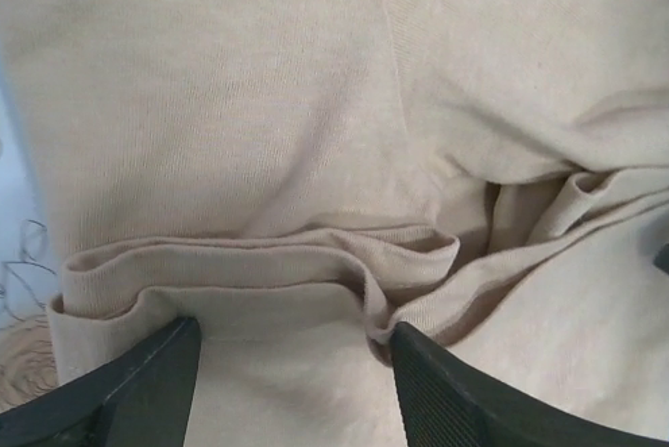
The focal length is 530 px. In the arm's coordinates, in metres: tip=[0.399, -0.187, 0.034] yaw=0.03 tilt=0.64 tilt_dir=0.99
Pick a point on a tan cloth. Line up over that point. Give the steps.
Tan cloth: pixel (301, 142)
Where the gripper would land: (288, 329)
Offset right in the picture ≈ 0.006 m
Offset up in the picture ≈ 0.052 m
Picture right, in the arm's axes = (cos(yaw), sin(yaw)) = (cos(0.03), sin(0.03)) = (1.000, 0.030)
Picture up, in the arm's axes = (-sin(yaw), cos(yaw)) = (-0.030, 1.000)
Move = offset right × picture right + offset up × picture up = 0.006 × (1.000, 0.030) + 0.052 × (-0.030, 1.000) = (0.004, 0.052) m
New position = tip + move = (0.399, -0.187) + (0.004, 0.052) = (0.403, -0.135) m
Distance to move = √(0.004² + 0.052²) = 0.052 m
Lined up before the move (within 0.02 m)? 0.052 ≥ 0.02, so no
